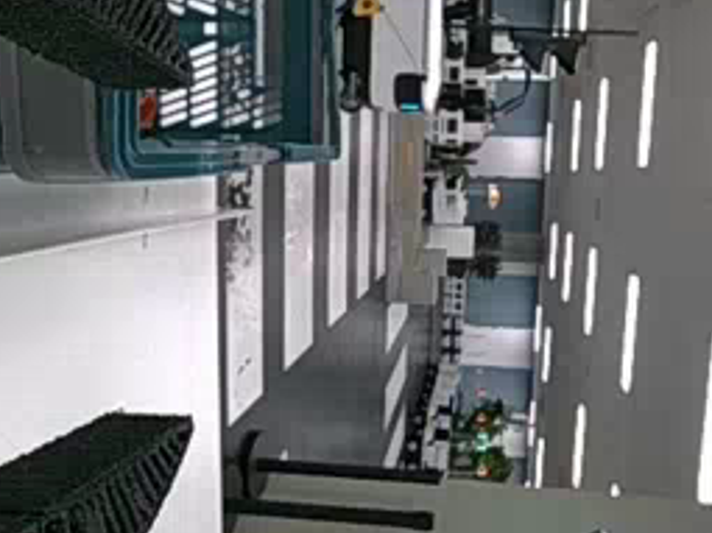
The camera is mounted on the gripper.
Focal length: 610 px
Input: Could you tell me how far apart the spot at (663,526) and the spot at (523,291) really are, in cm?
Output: About 957.7 cm.
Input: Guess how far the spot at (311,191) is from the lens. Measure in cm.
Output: Its depth is about 368.5 cm.
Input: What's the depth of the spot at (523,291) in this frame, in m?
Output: The camera is 12.018 m from the spot at (523,291).
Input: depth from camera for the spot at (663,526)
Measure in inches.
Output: 105.3 in, roughly.
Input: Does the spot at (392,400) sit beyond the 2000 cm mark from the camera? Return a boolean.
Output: False
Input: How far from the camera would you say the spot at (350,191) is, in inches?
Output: That's 185.0 in.
